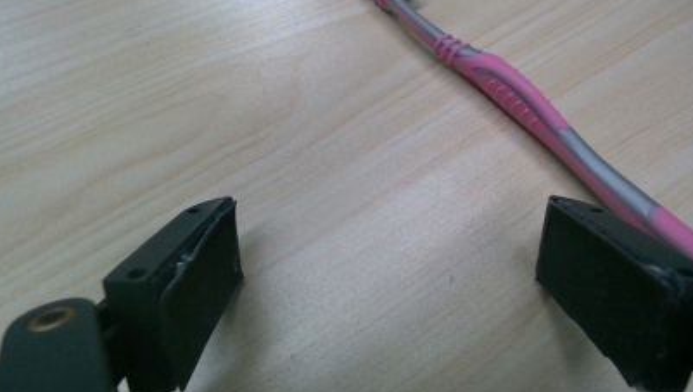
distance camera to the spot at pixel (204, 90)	13.0 cm
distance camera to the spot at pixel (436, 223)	11.0 cm
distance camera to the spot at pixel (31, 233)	10.8 cm
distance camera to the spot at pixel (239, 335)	9.6 cm
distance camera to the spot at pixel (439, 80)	13.3 cm
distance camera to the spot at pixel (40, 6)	14.8 cm
